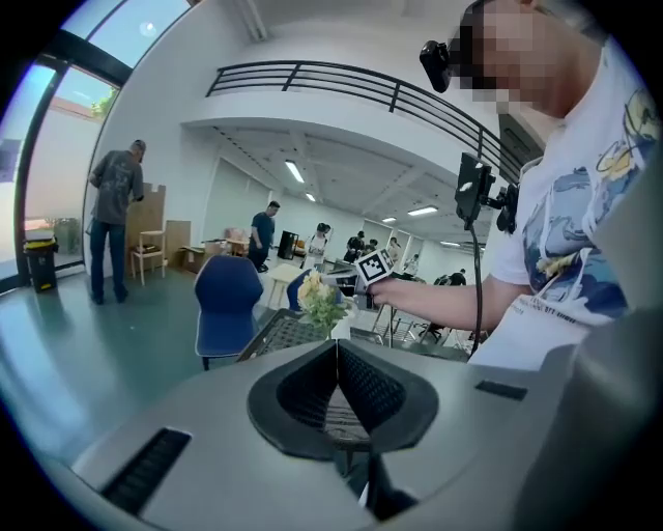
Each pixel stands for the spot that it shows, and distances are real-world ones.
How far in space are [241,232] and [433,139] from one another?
4081 millimetres

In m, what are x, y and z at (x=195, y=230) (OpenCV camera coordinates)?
(-2.998, -0.729, 2.705)

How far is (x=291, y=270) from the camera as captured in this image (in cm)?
229.3

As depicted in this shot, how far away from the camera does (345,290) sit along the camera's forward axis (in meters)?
0.429

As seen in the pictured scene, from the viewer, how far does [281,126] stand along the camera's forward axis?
1604 mm

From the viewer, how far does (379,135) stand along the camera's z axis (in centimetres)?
149.2

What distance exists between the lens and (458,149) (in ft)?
4.819

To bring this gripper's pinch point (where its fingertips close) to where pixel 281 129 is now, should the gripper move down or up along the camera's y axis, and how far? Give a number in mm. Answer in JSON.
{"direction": "up", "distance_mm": 2317}

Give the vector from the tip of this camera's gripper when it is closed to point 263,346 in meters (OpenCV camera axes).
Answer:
(-0.296, 0.287, 0.459)

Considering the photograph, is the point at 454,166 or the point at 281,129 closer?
the point at 454,166

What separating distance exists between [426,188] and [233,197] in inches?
187.20

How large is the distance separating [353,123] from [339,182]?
2.681m

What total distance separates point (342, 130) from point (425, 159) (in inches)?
41.69

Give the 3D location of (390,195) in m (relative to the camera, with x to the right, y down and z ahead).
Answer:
(1.421, -1.739, 3.637)

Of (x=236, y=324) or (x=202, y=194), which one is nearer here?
(x=236, y=324)

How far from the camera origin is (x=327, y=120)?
1.463 meters

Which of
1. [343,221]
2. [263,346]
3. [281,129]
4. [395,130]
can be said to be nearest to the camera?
[263,346]

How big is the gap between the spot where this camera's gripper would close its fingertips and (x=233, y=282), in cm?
110.6

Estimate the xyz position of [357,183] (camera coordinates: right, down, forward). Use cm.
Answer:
(62.7, -210.4, 375.4)

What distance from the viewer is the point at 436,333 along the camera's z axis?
9.295 feet

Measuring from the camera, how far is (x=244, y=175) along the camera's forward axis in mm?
3847

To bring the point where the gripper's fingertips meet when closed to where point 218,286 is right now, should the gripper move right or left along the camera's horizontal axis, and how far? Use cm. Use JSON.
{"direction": "left", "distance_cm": 77.7}

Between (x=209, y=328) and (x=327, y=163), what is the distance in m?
3.411

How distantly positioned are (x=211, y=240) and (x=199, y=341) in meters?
3.779

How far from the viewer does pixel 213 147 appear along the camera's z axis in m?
2.343

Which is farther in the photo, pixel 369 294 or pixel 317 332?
pixel 317 332

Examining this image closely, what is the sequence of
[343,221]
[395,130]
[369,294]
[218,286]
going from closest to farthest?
[369,294], [218,286], [395,130], [343,221]
